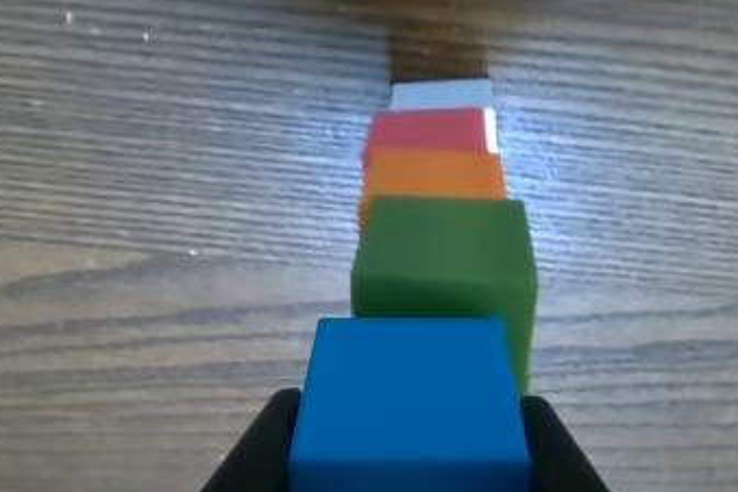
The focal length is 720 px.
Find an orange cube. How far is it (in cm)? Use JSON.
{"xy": [408, 173], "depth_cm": 13.4}
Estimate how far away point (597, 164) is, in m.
0.200
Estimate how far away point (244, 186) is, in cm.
20.8
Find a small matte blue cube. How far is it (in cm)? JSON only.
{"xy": [408, 451], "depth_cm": 7.8}
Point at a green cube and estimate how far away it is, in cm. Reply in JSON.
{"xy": [447, 262], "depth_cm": 10.5}
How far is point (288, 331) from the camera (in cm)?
22.9
